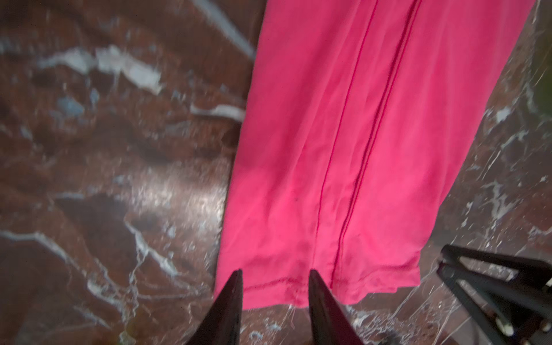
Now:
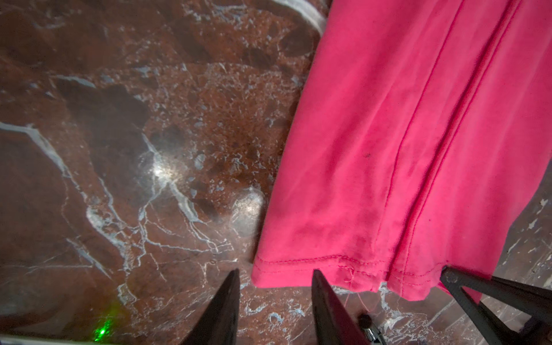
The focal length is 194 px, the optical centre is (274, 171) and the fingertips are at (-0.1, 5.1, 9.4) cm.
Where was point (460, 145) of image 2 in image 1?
[371, 179]
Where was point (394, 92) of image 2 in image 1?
[309, 152]
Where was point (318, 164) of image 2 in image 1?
[257, 211]
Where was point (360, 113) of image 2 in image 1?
[284, 170]
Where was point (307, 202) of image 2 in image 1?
[252, 240]
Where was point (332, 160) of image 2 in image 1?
[268, 206]
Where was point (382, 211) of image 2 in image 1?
[314, 240]
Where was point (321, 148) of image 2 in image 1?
[256, 199]
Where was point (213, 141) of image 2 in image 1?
[181, 216]
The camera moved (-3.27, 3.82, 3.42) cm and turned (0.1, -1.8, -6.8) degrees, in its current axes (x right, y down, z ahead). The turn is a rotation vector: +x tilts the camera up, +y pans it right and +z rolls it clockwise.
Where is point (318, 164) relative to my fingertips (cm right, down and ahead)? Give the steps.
In image 1: (257, 211)
Lens distortion: small, but non-square pixels can throw off triangulation
Depth ≈ 12.0 cm
Right of the camera = (x − centre x) × depth ÷ focal length = (318 − 274) × 12.0 ÷ 194 = 2.7 cm
Down from the camera = (y − centre y) × depth ÷ focal length = (164 − 171) × 12.0 ÷ 194 = -0.4 cm
From the fingertips = (right, down, depth) − fingertips = (2.7, -0.4, 12.0) − (-0.1, 5.1, 9.4) = (2.8, -5.5, 2.6) cm
If I closed now, would that point be between the fingertips? no
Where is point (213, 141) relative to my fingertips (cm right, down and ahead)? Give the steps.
In image 1: (181, 216)
Lens distortion: small, but non-square pixels can throw off triangulation
Depth ≈ 10.9 cm
Right of the camera = (x − centre x) × depth ÷ focal length = (213 − 274) × 10.9 ÷ 194 = -3.4 cm
Down from the camera = (y − centre y) × depth ÷ focal length = (141 − 171) × 10.9 ÷ 194 = -1.7 cm
From the fingertips = (right, down, depth) − fingertips = (-3.4, -1.7, 10.9) − (-0.1, 5.1, 9.4) = (-3.3, -6.8, 1.5) cm
If I closed now, would that point be between the fingertips? no
